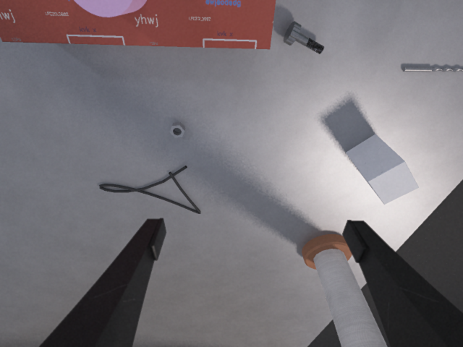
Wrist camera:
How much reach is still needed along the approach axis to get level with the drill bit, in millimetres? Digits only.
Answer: 194
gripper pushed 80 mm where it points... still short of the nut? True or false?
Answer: True
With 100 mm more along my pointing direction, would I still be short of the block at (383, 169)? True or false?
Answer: True
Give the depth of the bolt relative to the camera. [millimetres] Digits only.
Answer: 227
